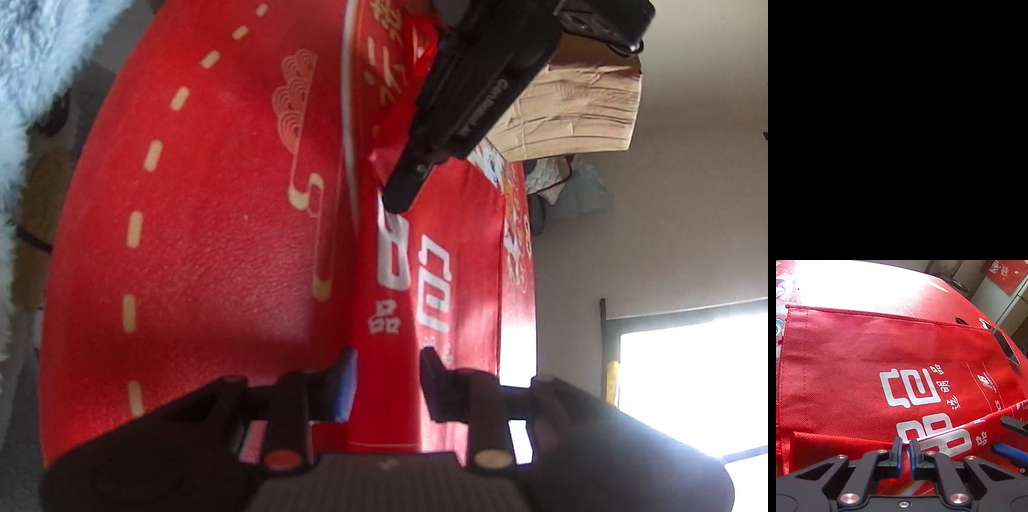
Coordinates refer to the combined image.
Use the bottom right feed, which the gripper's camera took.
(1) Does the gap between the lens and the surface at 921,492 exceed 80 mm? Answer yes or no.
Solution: yes
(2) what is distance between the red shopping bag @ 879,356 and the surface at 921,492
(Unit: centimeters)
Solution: approximately 15.8 cm
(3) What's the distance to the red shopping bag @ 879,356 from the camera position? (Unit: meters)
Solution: approximately 0.225 m
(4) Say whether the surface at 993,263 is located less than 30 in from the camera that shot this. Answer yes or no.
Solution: no
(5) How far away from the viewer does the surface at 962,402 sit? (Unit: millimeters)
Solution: approximately 232 mm
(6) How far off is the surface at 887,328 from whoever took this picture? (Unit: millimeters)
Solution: approximately 259 mm
